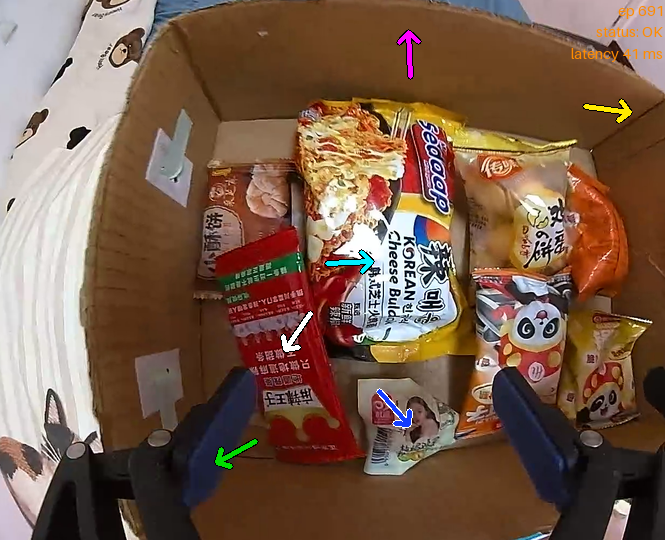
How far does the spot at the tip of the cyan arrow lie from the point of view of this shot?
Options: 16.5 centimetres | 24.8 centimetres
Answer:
16.5 centimetres
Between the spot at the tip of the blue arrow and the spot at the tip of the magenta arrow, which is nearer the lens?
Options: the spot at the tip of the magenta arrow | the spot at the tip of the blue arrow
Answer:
the spot at the tip of the magenta arrow
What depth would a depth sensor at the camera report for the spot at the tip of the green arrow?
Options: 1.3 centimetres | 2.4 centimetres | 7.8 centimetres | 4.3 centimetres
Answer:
7.8 centimetres
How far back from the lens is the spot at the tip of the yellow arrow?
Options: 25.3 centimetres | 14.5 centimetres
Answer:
14.5 centimetres
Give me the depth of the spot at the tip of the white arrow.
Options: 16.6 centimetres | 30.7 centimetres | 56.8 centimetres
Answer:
16.6 centimetres
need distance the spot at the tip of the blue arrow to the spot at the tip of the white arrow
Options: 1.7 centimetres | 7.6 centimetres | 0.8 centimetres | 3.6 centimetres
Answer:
7.6 centimetres
